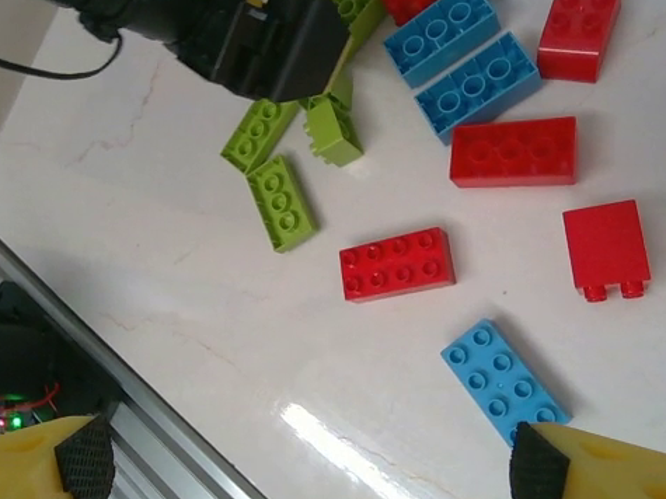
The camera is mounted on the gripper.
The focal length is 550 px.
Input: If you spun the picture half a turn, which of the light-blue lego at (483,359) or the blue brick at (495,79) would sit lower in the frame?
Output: the blue brick
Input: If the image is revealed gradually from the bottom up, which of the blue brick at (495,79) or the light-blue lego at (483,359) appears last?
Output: the blue brick
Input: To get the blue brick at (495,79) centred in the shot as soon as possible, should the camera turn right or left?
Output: right
